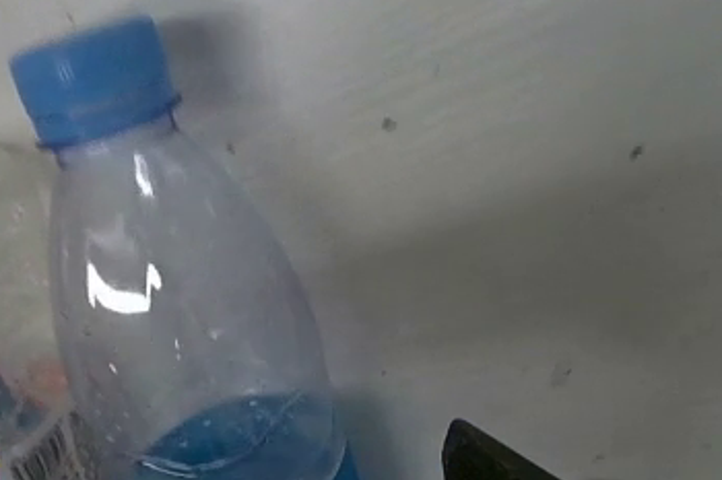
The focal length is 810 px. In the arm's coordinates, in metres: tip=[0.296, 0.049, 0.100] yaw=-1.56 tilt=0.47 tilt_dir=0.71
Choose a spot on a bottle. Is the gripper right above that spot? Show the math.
Bottle: at (188, 334)
Spot straight below the gripper: (325, 261)
Offset right in the picture ~ -0.024 m
Offset up in the picture ~ -0.007 m
Picture right, in the arm's axes = (cos(yaw), sin(yaw)) = (cos(-1.56), sin(-1.56)) = (0.011, -1.000)
Picture up, in the arm's axes = (-sin(yaw), cos(yaw)) = (1.000, 0.011)
Move = offset right * picture right + offset up * picture up = -0.024 * (0.011, -1.000) + (-0.007) * (1.000, 0.011) = (-0.007, 0.024) m
Goal = tip + move = (0.296, 0.049) + (-0.007, 0.024) = (0.289, 0.073) m
Length of the move = sqrt((-0.007)**2 + 0.024**2) = 0.025 m
Lined up (within 0.02 m)? 0.025 >= 0.02, so no
